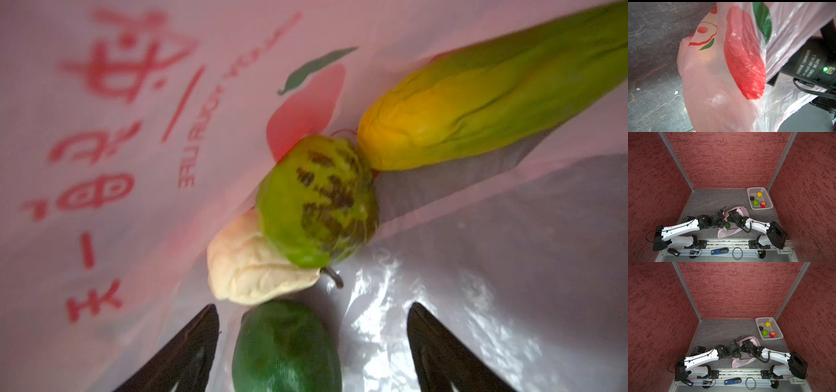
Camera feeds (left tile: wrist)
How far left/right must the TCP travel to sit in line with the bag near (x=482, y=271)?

Measured sideways from the fingers, the position of the bag near (x=482, y=271) is 10 cm right.

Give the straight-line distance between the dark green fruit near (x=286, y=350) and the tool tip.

From the end effector fingertips to the dark green fruit near (x=286, y=350) it is 6 cm.

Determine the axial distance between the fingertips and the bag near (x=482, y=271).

The forward offset of the bag near (x=482, y=271) from the gripper's fingertips along the gripper's pointing direction is 3 cm.

